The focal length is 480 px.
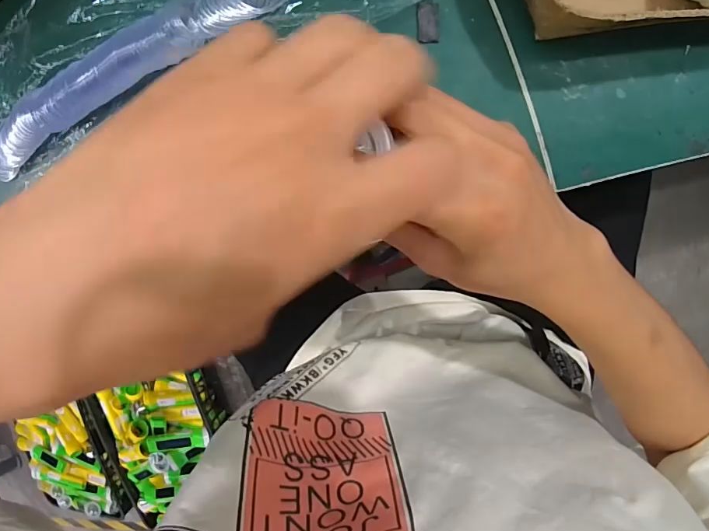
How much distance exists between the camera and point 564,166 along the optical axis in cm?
32.3

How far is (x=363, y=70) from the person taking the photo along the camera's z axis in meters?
0.121

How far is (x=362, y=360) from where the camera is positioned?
38.4cm

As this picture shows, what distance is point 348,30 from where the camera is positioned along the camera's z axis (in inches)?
4.98

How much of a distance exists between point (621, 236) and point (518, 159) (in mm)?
401

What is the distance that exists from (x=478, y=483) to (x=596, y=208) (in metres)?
0.373

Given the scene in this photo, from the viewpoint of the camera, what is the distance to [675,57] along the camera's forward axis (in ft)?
0.939

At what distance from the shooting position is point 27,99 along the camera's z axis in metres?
0.347

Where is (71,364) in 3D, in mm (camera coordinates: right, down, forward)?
(-67, 23, 98)

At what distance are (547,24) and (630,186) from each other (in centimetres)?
29.3

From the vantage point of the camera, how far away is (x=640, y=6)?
27.3 centimetres

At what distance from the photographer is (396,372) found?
38.4 centimetres

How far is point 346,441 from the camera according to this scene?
12.55 inches

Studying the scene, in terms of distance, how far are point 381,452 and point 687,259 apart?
1090 millimetres

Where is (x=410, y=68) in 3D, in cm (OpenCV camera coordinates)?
(1.6, -5.6, 12.7)

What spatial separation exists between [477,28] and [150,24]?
246 mm

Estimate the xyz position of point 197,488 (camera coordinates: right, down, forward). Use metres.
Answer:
(-0.093, 0.131, 0.252)
